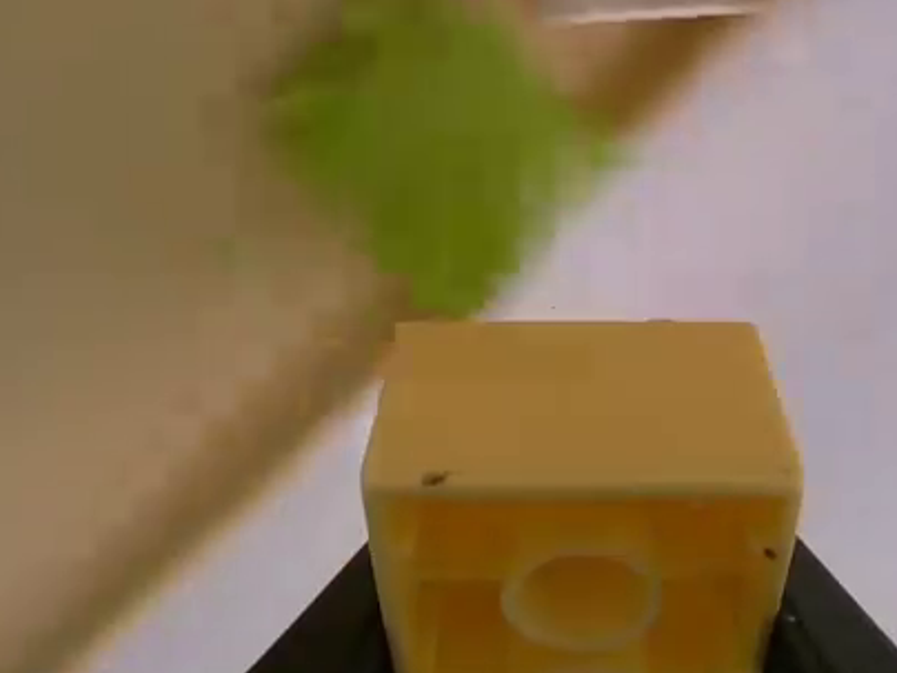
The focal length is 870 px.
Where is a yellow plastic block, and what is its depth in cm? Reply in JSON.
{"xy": [582, 487], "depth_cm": 6.7}
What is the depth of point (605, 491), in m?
0.07
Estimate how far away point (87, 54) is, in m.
0.12
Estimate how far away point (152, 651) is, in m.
0.15
